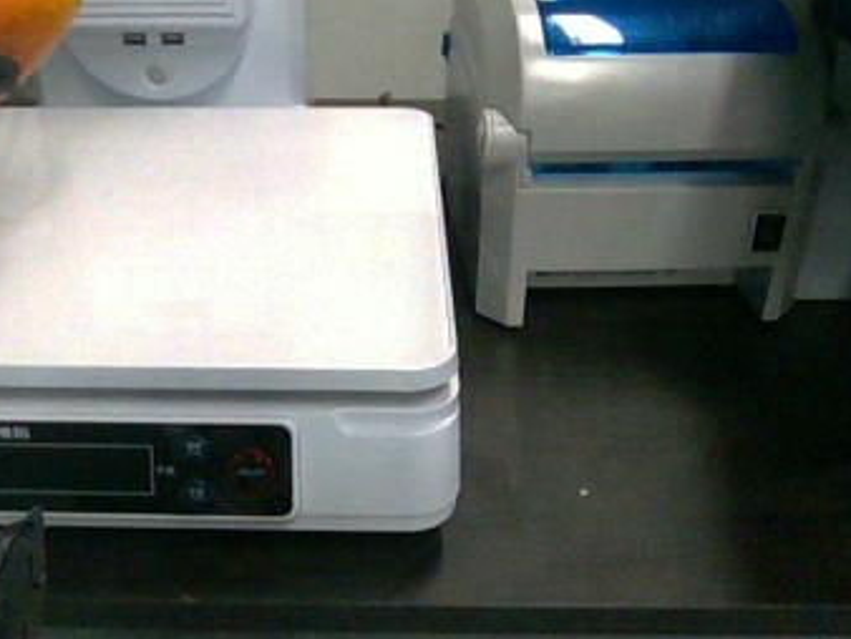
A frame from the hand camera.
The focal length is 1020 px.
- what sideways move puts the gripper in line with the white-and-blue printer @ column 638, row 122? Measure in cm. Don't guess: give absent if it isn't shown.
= right by 12.4
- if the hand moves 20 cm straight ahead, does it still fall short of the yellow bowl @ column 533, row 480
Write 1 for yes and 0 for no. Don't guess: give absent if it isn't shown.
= absent
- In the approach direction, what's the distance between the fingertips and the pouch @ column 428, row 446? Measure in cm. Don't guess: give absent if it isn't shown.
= absent
